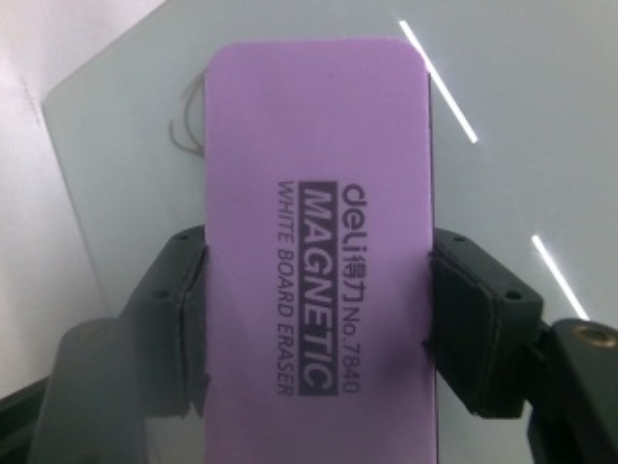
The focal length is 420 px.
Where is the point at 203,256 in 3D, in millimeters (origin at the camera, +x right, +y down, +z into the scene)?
(-20, 5, 78)

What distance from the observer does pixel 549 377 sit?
0.065 meters

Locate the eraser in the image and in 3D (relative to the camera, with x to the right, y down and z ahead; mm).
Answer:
(317,252), at (1, 4, 79)

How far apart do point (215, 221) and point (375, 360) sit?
0.040 m

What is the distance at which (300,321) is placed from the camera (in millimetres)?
78

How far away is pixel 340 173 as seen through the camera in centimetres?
8.0

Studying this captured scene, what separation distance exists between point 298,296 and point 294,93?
0.127 ft

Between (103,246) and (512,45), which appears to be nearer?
(512,45)

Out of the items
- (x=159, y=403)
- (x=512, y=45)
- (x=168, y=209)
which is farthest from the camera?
(x=168, y=209)

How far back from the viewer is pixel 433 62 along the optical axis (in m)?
0.117

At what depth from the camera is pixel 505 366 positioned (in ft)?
0.226

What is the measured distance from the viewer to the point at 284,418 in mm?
77

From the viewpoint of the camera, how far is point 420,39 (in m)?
0.118

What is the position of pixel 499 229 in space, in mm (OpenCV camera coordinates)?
(49, -1, 112)

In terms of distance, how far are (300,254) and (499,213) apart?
2.40 inches

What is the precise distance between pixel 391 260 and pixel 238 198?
3.1cm

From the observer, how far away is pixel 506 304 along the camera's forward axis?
2.61 inches

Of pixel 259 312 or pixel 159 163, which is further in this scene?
pixel 159 163

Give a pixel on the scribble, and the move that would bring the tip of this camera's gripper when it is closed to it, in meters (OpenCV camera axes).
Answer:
[186, 132], offset (-0.041, -0.042, 0.025)
